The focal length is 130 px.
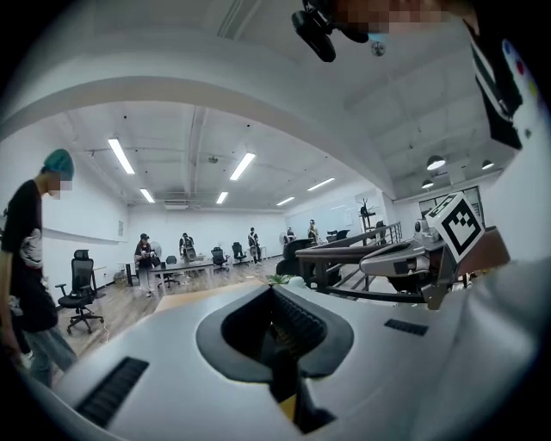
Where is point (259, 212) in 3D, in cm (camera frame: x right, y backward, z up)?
(-85.4, -689.3, 43.6)

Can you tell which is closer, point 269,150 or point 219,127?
point 219,127

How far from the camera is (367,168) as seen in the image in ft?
7.301

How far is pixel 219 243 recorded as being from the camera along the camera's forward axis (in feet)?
19.704

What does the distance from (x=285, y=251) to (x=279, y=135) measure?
335.4cm

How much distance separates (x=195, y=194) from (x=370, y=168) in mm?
6511

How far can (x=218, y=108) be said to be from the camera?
2.741 ft

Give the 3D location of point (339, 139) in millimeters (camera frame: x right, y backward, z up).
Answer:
(928, -1589, 1180)

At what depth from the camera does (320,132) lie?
1.290 meters

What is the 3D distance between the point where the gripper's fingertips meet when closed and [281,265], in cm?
96.9

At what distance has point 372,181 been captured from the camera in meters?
2.938

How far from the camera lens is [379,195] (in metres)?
4.119

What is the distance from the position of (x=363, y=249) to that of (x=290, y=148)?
13.204ft

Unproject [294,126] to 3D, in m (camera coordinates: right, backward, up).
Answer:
(0.192, -1.173, 0.984)

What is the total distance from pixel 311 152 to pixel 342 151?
277.3cm

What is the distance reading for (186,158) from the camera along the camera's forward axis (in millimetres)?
2928

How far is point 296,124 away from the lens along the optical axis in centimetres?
115.2

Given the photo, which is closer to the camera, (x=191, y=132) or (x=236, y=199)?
(x=191, y=132)

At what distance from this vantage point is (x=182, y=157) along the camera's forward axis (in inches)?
112.12

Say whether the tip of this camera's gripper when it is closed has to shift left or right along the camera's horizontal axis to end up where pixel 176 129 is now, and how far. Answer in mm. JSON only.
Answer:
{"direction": "left", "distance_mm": 2128}

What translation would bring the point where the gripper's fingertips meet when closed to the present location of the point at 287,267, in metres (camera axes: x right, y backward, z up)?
(0.088, -0.927, -0.337)

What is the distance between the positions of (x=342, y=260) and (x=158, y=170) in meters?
5.097

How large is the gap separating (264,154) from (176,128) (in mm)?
2621

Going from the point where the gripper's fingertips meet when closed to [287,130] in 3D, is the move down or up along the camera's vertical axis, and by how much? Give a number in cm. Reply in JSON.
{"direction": "up", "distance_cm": 102.2}

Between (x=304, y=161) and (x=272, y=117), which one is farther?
(x=304, y=161)

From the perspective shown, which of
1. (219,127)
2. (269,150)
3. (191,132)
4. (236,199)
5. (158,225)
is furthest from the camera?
(236,199)

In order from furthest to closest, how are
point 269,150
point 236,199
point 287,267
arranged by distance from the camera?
point 236,199
point 269,150
point 287,267
